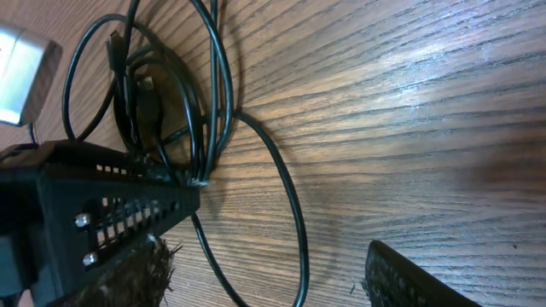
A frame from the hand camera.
proximity winner the surface at [151, 98] vs the surface at [293, 94] ... surface at [293, 94]
the surface at [356, 134] to the surface at [436, 225] dist (inches) ... 2.1
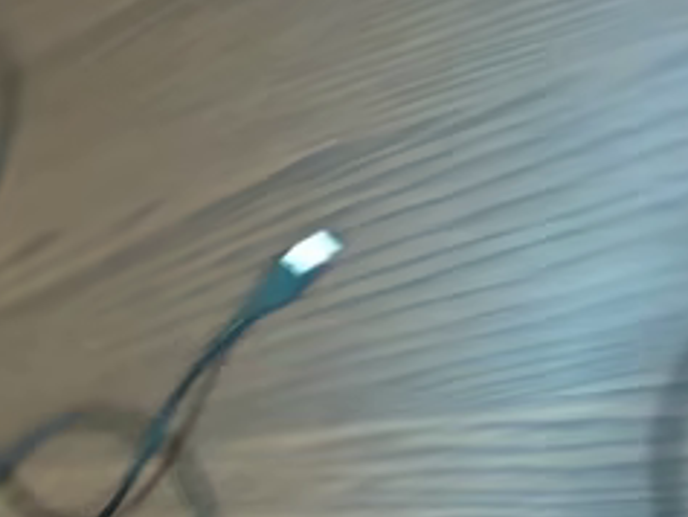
proximity winner the surface at [108, 477] vs the surface at [637, 309] ... surface at [637, 309]
the surface at [628, 129] to the surface at [637, 309] dist (inches) ... 2.7
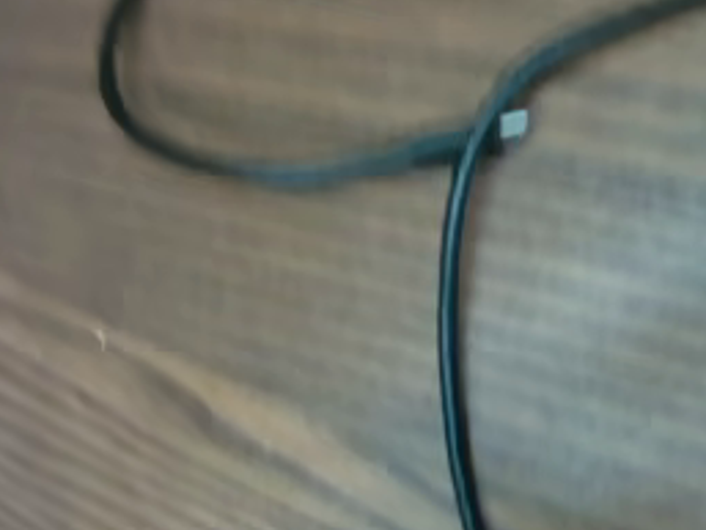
proximity winner the surface at [124, 155] vs the surface at [589, 440] ... surface at [589, 440]
the surface at [86, 59] to the surface at [50, 97] dist (inches) ... 0.6
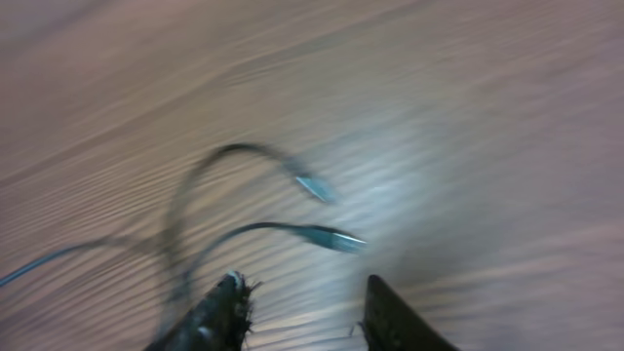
proximity winner the surface at [546, 262] vs the surface at [16, 301] ... surface at [546, 262]
the surface at [546, 262] to the surface at [18, 275] dist (inches) ... 17.8
